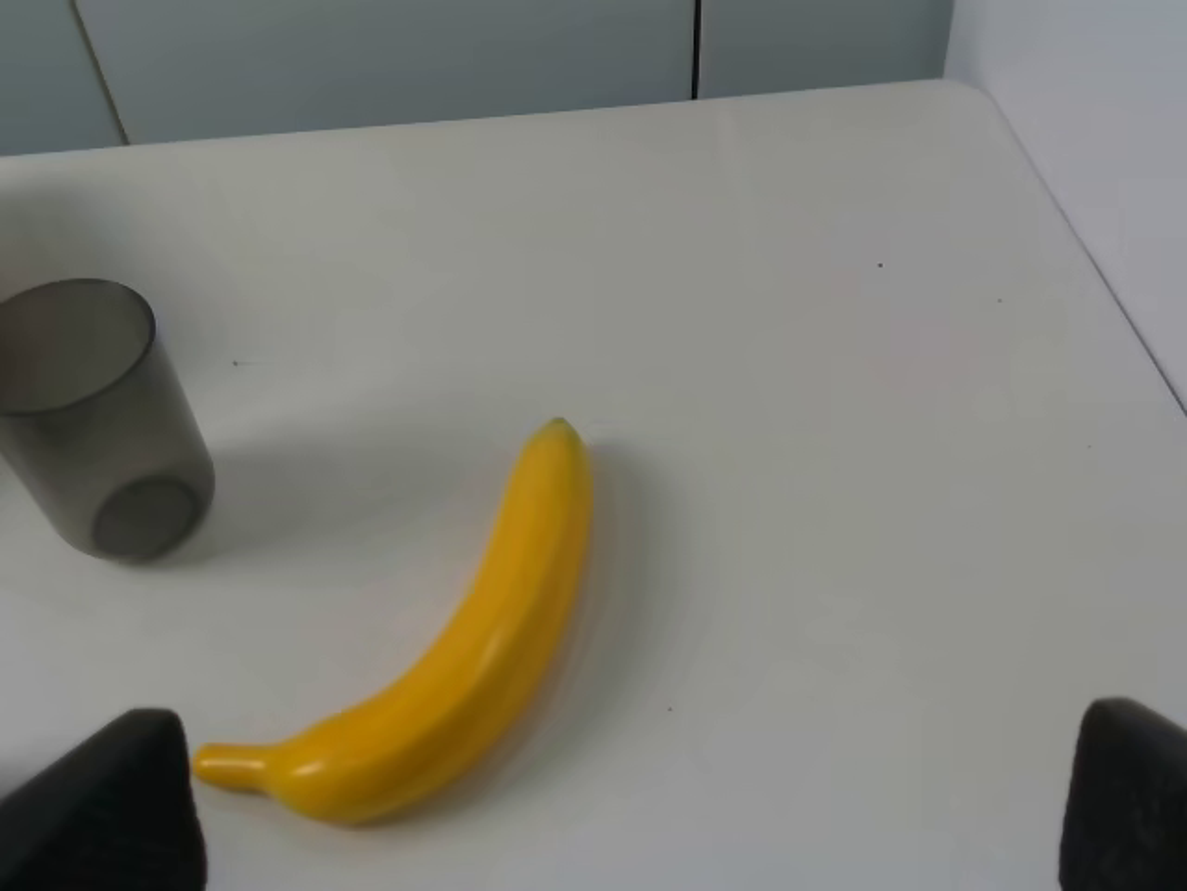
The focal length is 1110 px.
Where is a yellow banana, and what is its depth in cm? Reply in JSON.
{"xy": [462, 643], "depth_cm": 38.8}
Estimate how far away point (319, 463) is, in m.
0.489
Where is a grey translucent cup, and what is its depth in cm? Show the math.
Position in the image: (95, 418)
Opposite edges: (38, 287), (148, 561)
Apparent span = sqrt((148 - 38)^2 + (561 - 287)^2) = 295 px
Real span: about 11.4 cm
Depth = focal length * real span / apparent span = 1110 * 11.4 / 295 = 42.9 cm
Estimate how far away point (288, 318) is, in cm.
55.1
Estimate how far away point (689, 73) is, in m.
0.790
